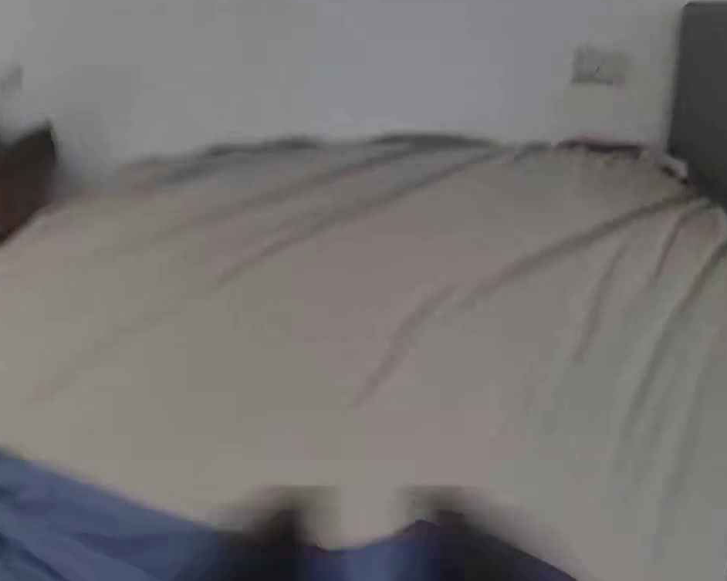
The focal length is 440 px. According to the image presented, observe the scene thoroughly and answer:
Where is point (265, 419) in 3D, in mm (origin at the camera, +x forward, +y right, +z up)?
(467, -109, -143)

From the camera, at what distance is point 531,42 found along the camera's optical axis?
3.607ft

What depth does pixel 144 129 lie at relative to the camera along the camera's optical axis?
1.422 meters

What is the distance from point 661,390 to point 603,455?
13.3 centimetres

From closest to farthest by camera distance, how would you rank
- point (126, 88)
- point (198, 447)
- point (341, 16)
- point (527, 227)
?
point (198, 447) → point (527, 227) → point (341, 16) → point (126, 88)

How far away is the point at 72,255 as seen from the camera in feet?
2.888

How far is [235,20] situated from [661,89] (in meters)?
1.338

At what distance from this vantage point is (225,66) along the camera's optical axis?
1267 millimetres

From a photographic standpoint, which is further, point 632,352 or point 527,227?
point 527,227

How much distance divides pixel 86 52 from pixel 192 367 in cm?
144.7

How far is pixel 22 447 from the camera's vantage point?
0.436 m

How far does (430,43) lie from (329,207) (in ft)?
2.142

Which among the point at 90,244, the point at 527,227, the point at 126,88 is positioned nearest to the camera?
the point at 527,227

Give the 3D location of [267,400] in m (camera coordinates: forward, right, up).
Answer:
(0.490, -0.112, -0.126)

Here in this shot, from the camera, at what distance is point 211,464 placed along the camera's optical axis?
419 millimetres

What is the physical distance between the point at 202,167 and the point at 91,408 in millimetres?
987

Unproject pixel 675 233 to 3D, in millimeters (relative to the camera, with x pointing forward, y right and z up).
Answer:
(741, 629, 123)

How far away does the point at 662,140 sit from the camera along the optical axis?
1.166 m

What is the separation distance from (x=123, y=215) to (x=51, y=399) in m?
0.671

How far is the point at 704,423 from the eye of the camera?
0.385m

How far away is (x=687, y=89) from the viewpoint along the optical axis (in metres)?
0.968

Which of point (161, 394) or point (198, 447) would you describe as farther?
point (161, 394)

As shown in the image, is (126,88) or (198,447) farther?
(126,88)
